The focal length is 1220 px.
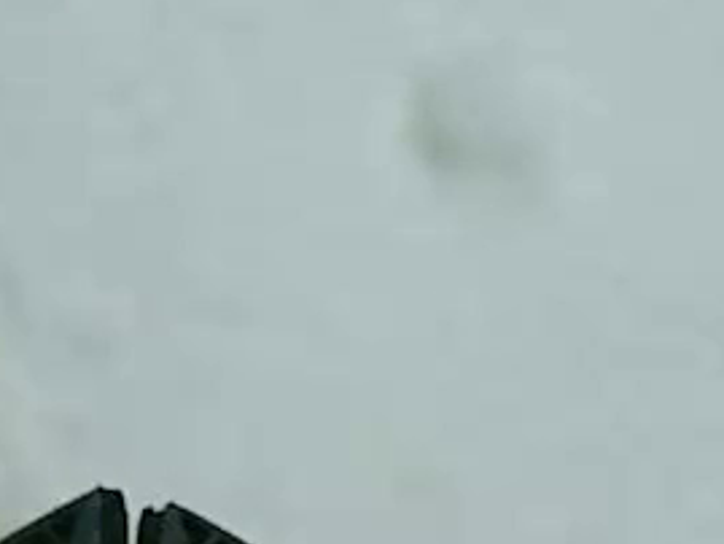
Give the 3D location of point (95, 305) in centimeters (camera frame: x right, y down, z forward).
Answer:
(-3.7, 0.5, 16.9)

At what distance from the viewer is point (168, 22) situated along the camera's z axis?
0.18 m

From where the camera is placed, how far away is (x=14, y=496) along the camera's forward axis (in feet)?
0.53

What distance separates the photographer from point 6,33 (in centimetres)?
17.9

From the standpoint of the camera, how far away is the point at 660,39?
0.19 meters

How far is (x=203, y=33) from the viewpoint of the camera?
183mm

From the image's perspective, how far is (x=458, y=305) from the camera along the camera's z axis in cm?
17.6

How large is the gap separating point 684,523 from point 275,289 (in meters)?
0.06

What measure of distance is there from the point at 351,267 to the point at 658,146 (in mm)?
47

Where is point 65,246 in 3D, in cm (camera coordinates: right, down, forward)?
(-4.2, -0.4, 17.1)

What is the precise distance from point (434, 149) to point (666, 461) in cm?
5.4

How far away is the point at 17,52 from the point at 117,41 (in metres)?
0.01

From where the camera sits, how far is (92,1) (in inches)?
7.15

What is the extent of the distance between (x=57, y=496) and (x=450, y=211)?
69 mm

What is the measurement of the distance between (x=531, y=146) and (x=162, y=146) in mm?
53

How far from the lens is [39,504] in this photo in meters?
0.16

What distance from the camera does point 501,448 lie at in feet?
0.56

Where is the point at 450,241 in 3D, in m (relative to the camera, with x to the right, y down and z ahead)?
(0.012, -0.004, 0.179)
